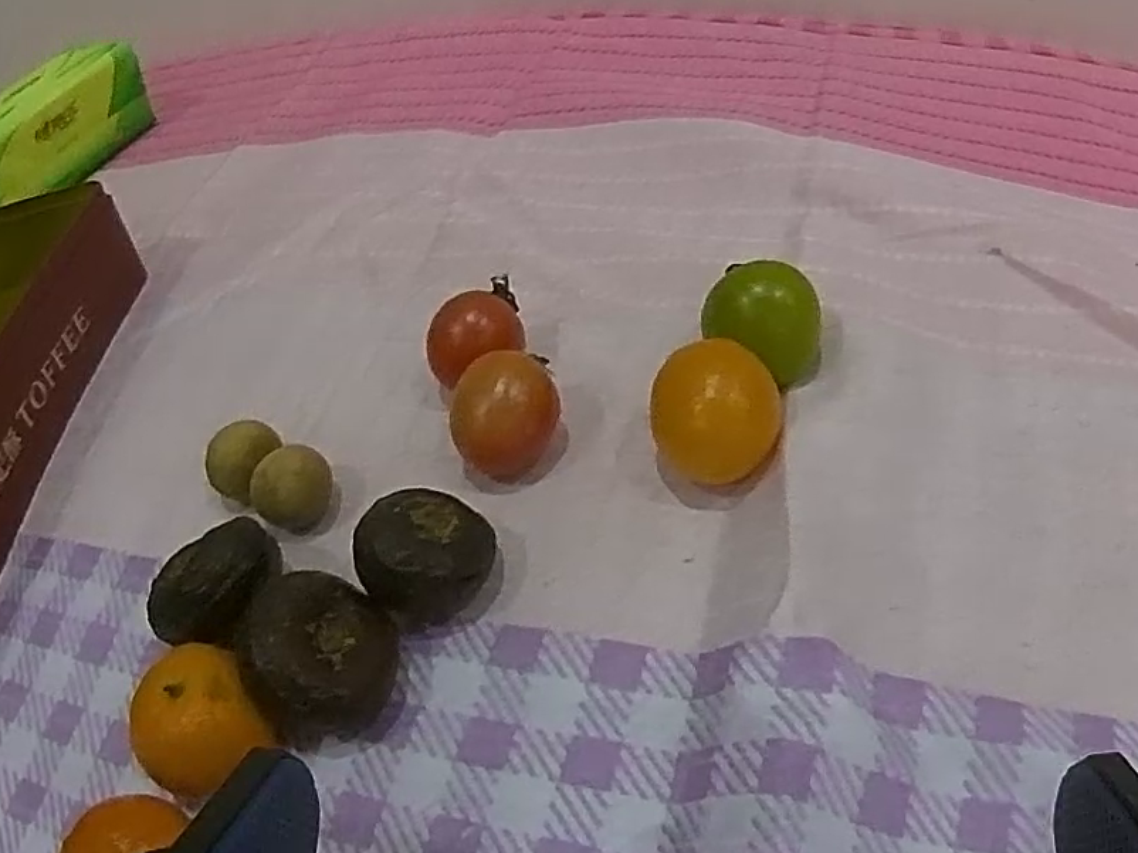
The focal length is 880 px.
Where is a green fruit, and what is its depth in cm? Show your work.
Pixel: (762, 305)
Opposite edges: (718, 281), (818, 347)
Apparent size = √((818 - 718)² + (347 - 281)²) = 120 px
Physical size ≈ 3.4 cm
Distance from the camera = focal length · physical size / apparent size = 880 · 3.4 / 120 = 24.9 cm
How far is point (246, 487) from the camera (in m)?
0.24
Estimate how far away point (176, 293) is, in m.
0.32
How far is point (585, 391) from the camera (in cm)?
26.9
